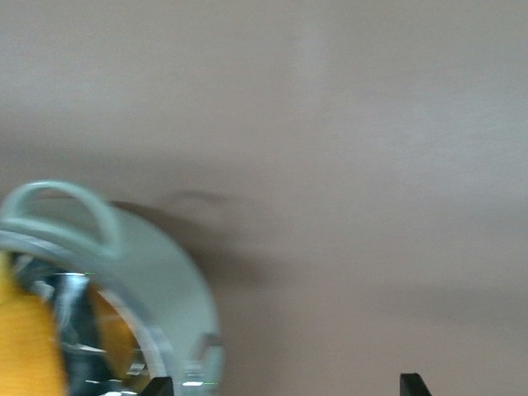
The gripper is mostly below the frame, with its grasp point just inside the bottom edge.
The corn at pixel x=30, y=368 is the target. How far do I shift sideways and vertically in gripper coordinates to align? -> Go 17.5 cm left and 3.5 cm down.
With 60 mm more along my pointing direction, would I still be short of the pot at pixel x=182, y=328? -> Yes
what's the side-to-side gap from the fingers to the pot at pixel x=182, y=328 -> 8.5 cm left, more or less.
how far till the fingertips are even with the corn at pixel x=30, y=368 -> About 8.5 cm, forward only.
